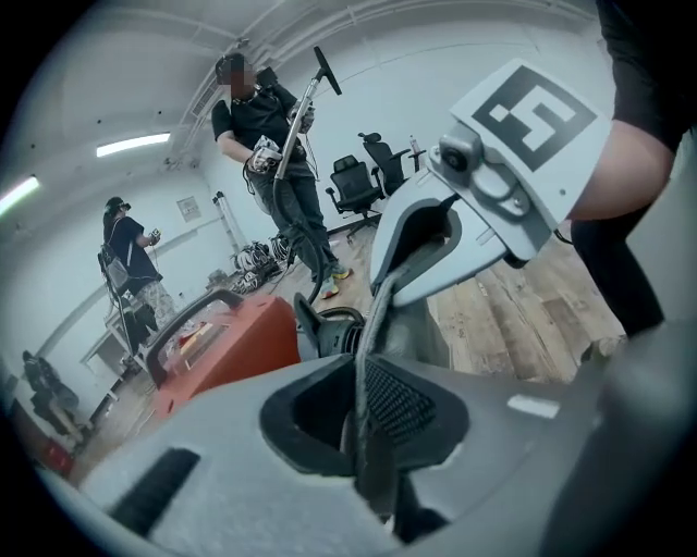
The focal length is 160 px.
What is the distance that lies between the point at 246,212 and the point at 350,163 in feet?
8.49

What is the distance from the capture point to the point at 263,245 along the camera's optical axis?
3074 mm

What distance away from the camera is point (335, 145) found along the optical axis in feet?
6.72

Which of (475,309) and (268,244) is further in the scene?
(268,244)

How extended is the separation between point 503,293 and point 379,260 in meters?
0.70

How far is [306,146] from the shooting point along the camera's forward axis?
83.58 inches

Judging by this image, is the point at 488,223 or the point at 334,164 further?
the point at 334,164

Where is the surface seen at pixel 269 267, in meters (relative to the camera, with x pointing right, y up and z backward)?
(-1.132, 0.111, -2.027)

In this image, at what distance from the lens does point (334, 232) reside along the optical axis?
9.319ft

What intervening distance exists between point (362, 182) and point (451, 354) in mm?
2228

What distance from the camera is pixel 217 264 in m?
3.28

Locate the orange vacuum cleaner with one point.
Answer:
(228,349)

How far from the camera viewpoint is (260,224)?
320.8 cm

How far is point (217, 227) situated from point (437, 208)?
487.0 cm

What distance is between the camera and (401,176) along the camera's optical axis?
5.748 feet

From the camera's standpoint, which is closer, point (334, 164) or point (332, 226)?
point (334, 164)

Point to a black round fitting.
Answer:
(326,326)

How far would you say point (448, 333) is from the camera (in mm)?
513

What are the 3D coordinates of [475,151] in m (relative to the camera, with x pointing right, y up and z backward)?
(0.073, 0.076, -0.072)
